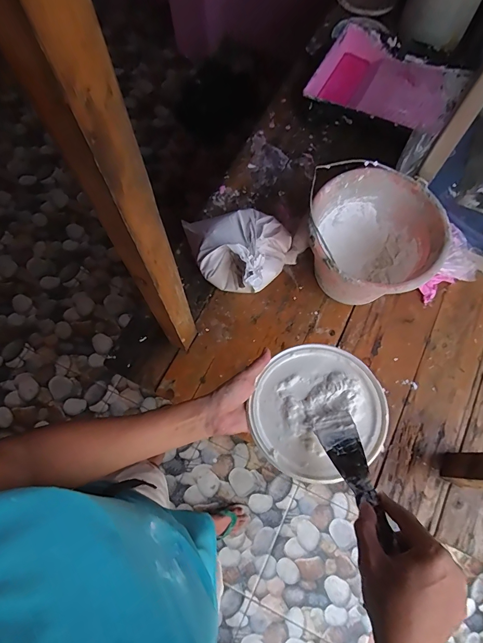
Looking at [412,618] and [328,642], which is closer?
[412,618]

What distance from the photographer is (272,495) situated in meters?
1.237

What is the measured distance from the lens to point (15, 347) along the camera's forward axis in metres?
1.435

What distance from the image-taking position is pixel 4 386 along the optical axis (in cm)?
138.0

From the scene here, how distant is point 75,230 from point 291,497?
1441 millimetres

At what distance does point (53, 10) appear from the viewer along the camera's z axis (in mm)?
185

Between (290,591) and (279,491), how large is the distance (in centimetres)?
32.0

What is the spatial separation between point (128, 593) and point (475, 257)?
808mm

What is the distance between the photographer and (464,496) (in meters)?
0.597

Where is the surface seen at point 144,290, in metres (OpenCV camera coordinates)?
(-0.127, -0.038, 0.469)

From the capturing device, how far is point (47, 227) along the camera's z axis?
164.4cm

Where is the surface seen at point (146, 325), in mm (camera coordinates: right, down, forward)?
(-194, 13, 722)

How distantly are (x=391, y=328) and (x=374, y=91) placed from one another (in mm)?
610

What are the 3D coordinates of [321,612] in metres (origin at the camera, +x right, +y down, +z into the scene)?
(0.266, 0.977, 1.104)

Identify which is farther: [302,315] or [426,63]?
[426,63]

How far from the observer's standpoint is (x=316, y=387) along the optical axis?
465 millimetres

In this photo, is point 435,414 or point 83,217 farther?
point 83,217

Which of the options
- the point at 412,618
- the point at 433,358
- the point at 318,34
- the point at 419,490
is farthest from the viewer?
the point at 318,34

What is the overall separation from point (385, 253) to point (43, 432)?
694mm

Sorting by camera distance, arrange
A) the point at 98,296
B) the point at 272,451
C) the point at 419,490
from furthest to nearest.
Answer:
the point at 98,296 > the point at 419,490 > the point at 272,451

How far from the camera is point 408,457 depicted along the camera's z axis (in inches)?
24.67

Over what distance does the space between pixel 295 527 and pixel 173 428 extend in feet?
3.330

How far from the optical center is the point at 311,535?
3.876ft
